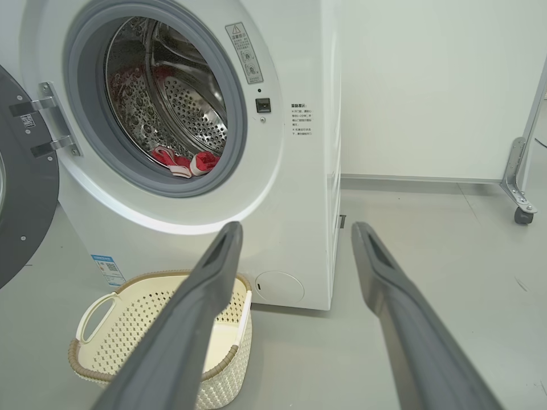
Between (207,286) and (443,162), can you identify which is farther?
(443,162)

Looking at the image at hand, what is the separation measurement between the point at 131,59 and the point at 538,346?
1.069 m

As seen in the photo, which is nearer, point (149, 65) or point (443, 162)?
point (149, 65)

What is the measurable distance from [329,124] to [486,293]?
56.2 centimetres

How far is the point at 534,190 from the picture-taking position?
0.973 metres

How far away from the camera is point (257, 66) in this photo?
0.397 m

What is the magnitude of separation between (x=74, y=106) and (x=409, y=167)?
3.096 feet

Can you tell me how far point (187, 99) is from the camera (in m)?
0.810

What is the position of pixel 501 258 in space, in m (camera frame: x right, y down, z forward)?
(0.609, 0.142, 0.708)

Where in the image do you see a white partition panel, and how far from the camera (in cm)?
(433, 85), 82.2 cm

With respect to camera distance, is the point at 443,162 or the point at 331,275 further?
the point at 443,162

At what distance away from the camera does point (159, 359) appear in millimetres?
61

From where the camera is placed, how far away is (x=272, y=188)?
0.469m

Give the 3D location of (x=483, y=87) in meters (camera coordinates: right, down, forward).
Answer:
(0.596, -0.336, 0.788)

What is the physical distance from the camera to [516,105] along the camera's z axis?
785 mm

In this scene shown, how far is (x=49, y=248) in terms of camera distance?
973mm

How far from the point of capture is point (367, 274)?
0.316 feet

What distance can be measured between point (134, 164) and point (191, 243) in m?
0.186

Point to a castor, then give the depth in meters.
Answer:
[523, 215], 0.799 meters

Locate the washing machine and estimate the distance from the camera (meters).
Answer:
(297, 170), 0.443 meters
